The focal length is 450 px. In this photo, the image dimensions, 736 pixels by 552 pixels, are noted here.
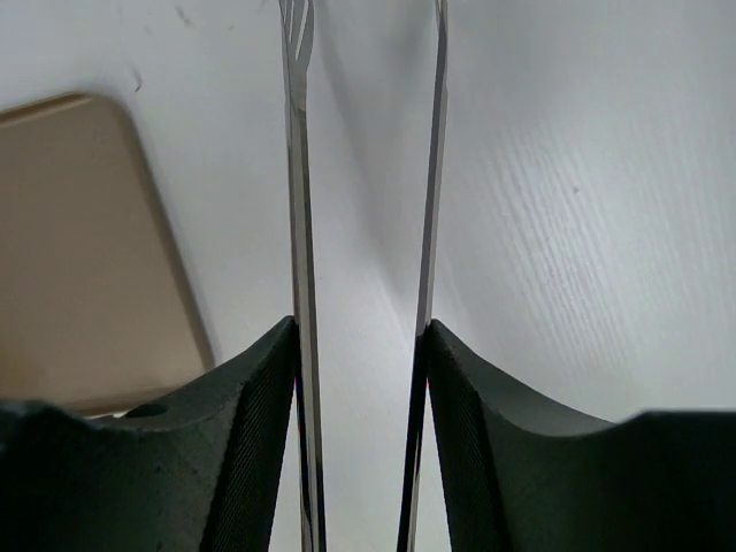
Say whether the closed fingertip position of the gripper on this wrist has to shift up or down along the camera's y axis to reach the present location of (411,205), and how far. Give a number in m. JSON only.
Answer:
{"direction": "up", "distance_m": 0.055}

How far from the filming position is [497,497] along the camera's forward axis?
0.224 ft

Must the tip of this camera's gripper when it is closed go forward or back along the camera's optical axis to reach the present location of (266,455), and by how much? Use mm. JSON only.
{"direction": "back", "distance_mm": 49}

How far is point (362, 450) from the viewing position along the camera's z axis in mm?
285

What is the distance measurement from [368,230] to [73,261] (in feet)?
0.61

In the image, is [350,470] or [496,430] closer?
[496,430]

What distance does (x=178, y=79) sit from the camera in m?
0.24

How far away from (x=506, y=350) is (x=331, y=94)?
168 millimetres

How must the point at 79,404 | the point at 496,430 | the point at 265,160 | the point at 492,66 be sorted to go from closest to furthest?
the point at 496,430, the point at 492,66, the point at 265,160, the point at 79,404

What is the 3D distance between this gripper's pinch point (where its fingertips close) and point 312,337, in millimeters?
124

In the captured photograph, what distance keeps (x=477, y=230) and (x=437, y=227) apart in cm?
2.1

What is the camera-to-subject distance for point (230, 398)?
0.267 ft

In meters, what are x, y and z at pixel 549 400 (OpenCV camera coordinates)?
(0.033, 0.023, 0.083)

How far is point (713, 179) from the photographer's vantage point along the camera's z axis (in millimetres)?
219

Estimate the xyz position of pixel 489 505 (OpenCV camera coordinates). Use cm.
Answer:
(1.9, 3.7, 7.2)

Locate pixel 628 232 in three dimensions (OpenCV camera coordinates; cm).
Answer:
(13.3, -2.2, 23.0)

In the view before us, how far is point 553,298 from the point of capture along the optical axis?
244mm

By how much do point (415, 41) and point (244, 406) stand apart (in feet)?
0.66

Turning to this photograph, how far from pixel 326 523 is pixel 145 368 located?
159 millimetres

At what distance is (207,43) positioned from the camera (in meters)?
0.23

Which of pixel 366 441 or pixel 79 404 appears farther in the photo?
pixel 79 404

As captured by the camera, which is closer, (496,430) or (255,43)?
(496,430)

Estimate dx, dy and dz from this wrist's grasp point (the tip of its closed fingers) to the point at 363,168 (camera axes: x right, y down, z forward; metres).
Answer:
(0.000, -0.075, 0.089)

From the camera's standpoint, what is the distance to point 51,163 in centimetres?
26.0

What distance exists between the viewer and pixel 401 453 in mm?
282

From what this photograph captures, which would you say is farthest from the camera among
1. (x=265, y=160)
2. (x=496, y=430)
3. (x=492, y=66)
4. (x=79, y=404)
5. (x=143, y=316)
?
(x=79, y=404)

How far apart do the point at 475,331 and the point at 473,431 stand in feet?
0.58
